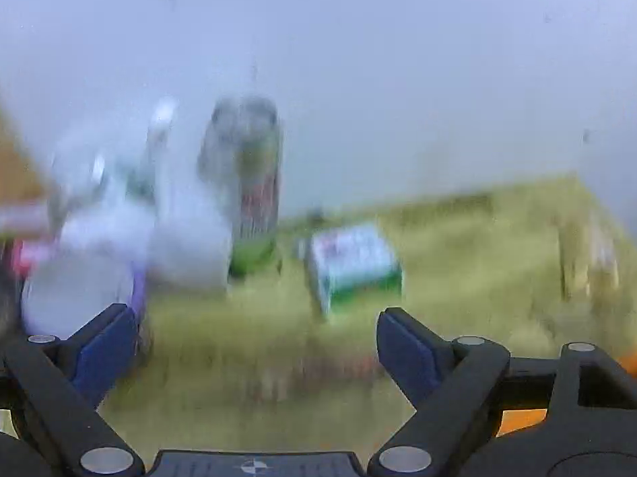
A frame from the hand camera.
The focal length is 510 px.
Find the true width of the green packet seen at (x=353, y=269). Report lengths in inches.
3.5
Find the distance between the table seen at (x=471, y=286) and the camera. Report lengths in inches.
19.0
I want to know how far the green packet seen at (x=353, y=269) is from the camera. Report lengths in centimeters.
45.8
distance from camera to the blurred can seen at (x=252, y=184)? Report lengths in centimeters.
41.2
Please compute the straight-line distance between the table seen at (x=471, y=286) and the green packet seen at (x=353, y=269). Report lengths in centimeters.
13.8
